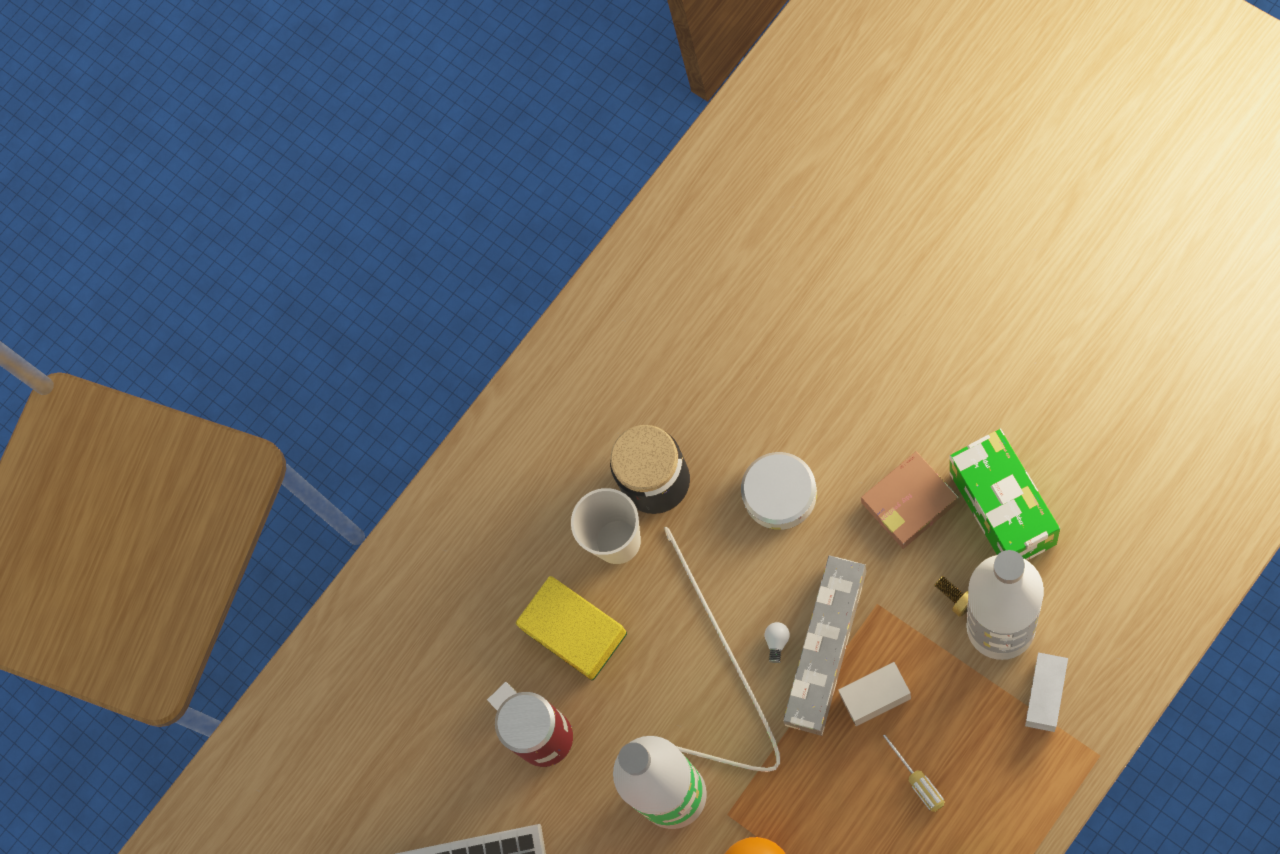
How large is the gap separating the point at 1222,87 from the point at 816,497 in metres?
0.69

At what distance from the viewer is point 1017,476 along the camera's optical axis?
7.309ft

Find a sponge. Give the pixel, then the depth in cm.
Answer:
(571,628), 228.9 cm

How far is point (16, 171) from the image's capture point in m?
3.68

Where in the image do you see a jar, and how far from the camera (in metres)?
(650, 469), 2.261 metres

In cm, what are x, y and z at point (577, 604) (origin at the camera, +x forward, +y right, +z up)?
(229.6, -7.1, -20.1)

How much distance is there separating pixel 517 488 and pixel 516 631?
0.17m

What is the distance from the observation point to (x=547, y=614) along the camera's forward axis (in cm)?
229.7

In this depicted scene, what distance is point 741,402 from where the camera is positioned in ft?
7.80

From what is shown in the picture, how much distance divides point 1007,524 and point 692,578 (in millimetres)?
363

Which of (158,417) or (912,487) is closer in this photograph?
(912,487)

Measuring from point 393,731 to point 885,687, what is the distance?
1.851 ft

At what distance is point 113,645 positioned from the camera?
290.2 centimetres

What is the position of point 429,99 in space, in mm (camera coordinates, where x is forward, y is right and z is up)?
(3605, -374, 582)

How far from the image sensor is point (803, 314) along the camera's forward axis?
94.46 inches

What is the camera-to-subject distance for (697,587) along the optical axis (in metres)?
2.32

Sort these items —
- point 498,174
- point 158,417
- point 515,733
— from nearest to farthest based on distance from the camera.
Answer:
1. point 515,733
2. point 158,417
3. point 498,174

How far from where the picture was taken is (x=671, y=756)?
2.06m

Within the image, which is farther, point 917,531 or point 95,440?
point 95,440
